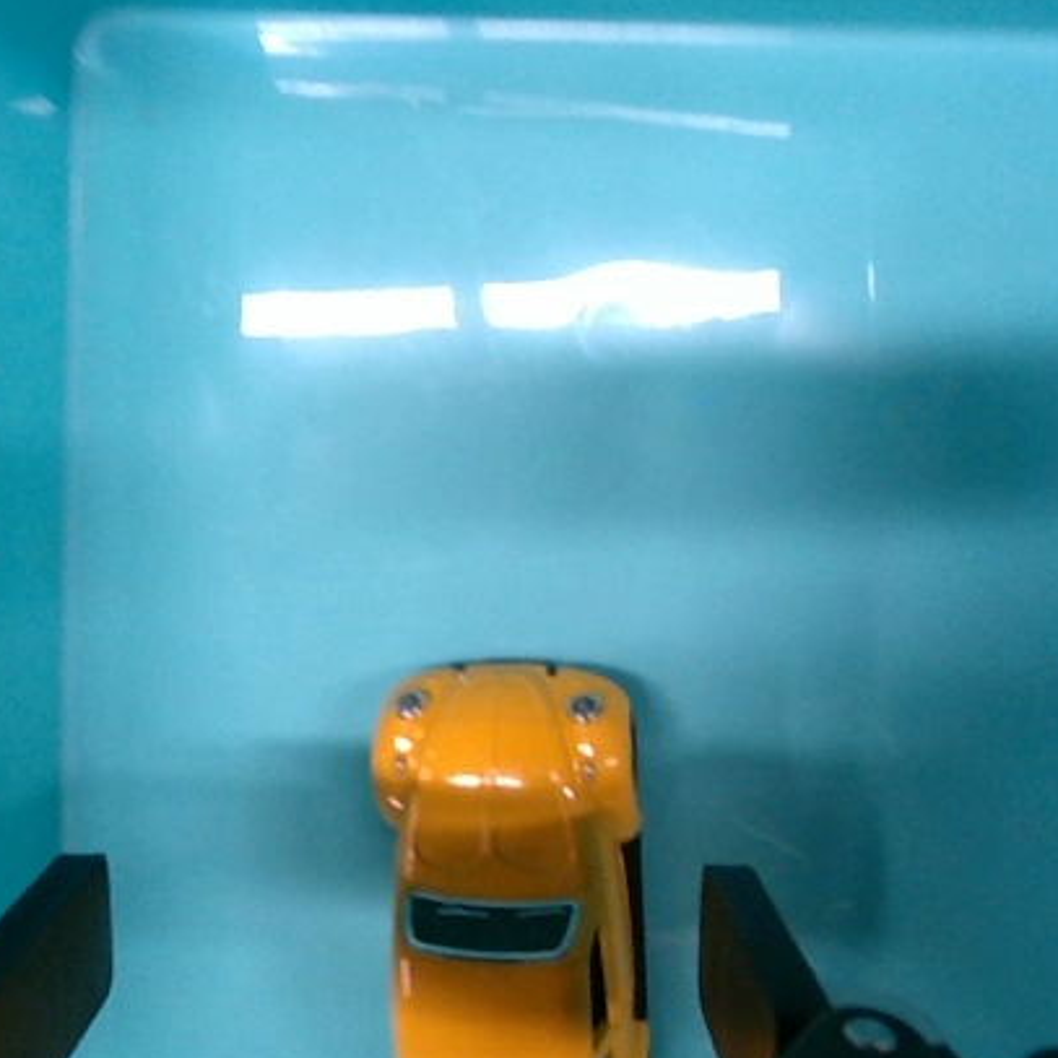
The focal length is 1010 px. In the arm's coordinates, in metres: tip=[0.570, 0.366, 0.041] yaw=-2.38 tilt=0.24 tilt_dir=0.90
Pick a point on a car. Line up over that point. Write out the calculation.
Car: pixel (510, 950)
Where the gripper would land: (429, 887)
Error right in the image ≈ 0.015 m
Error up in the image ≈ -0.009 m
Image right, in the arm's axes = (cos(yaw), sin(yaw)) = (cos(-2.38), sin(-2.38)) = (-0.724, -0.690)
Image up, in the arm's axes = (-sin(yaw), cos(yaw)) = (0.690, -0.724)
Move = error right × image right + error up × image up = 0.015 × (-0.724, -0.690) + (-0.009) × (0.690, -0.724) = (-0.017, -0.004) m
Target = tip + move = (0.570, 0.366) + (-0.017, -0.004) = (0.553, 0.362) m
Length of the move = √((-0.017)² + (-0.004)²) = 0.017 m
Lined up before the move (within 0.02 m)? 0.017 < 0.02, so yes
